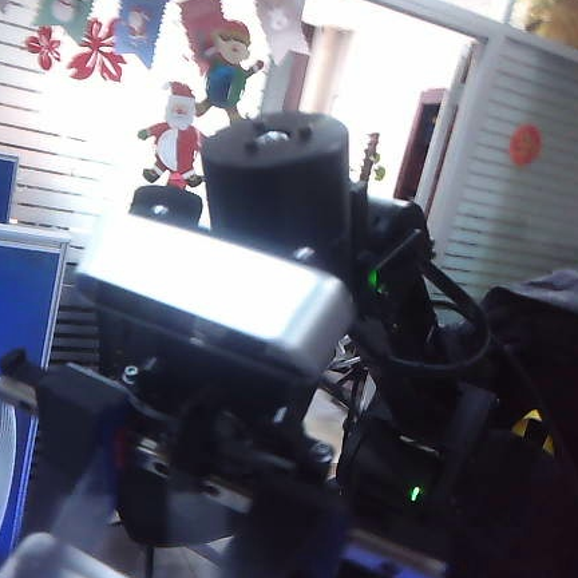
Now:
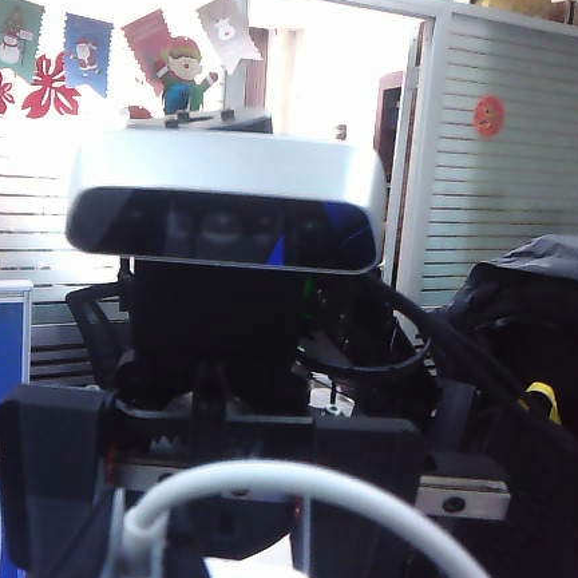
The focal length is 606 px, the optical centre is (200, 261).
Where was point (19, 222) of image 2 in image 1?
[47, 180]
